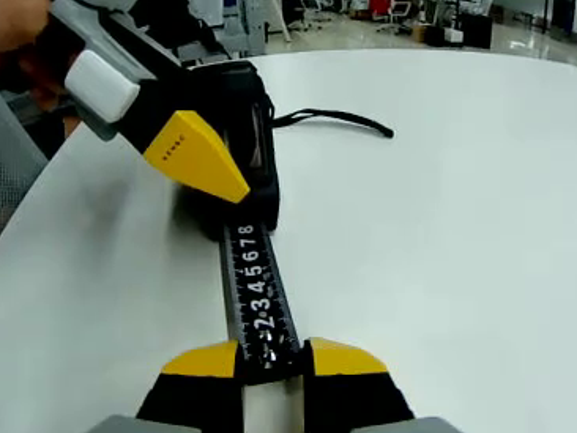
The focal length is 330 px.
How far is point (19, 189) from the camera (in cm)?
25.5
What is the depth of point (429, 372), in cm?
11.2
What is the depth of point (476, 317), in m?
0.129
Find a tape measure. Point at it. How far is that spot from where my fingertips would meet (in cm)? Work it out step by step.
Where the fingertips would meet: at (288, 337), depth ≈ 12.5 cm
Tape measure: at (260, 318), depth ≈ 12.6 cm
Forward = object depth - fingertip depth = 12.6 - 12.5 = 0.1 cm
Right of the fingertips ≈ -1.1 cm
Down from the fingertips ≈ -0.8 cm
Total distance = sqrt(forward^2 + right^2 + down^2) = sqrt(0.1^2 + (-1.1)^2 + (-0.8)^2) = 1.4 cm
